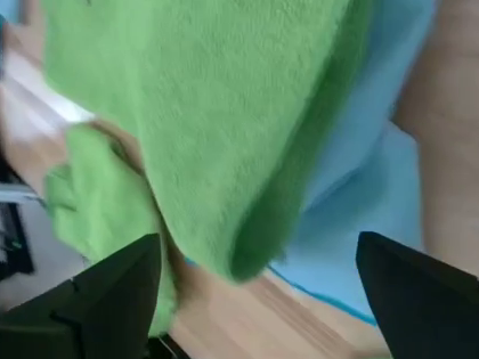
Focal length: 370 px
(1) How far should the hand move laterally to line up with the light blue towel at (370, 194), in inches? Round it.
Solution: Maybe 2 inches right.
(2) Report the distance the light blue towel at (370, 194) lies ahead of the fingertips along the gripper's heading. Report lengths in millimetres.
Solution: 32 millimetres forward.
